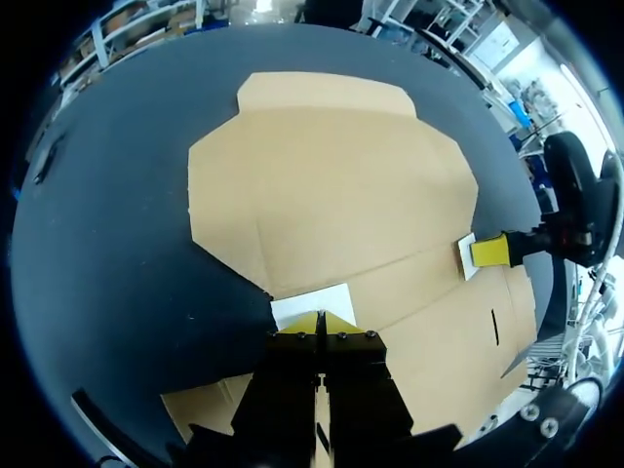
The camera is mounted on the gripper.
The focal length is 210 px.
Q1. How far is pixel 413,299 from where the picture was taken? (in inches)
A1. 5.2 in

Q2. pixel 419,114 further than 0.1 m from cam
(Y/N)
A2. Y

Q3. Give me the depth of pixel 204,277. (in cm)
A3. 10.1 cm

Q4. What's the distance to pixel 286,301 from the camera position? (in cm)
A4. 10.9 cm

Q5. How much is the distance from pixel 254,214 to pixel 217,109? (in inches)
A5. 4.2 in

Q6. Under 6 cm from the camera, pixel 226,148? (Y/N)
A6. N

